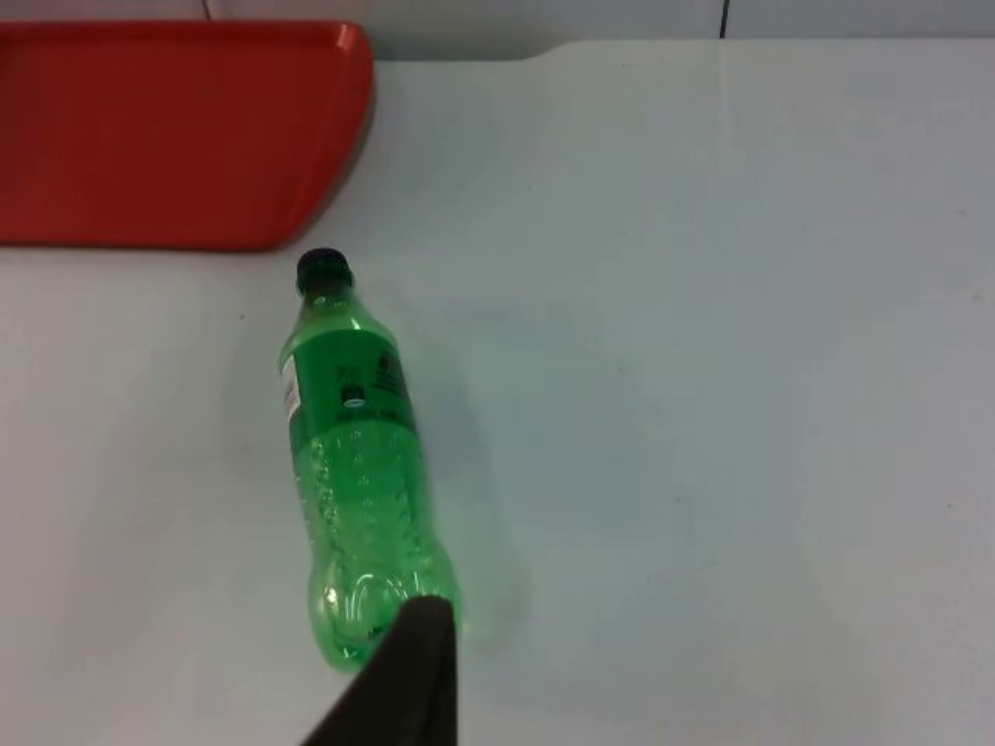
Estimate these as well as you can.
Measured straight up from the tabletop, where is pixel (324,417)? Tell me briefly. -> Its height is 6.4cm.
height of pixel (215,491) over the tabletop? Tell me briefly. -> It's 0.0cm up.
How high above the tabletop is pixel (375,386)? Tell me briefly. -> Its height is 5.8cm.
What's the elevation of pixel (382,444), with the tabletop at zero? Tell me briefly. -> It's 6.3cm up.
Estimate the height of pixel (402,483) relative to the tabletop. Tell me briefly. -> Its height is 6.3cm.
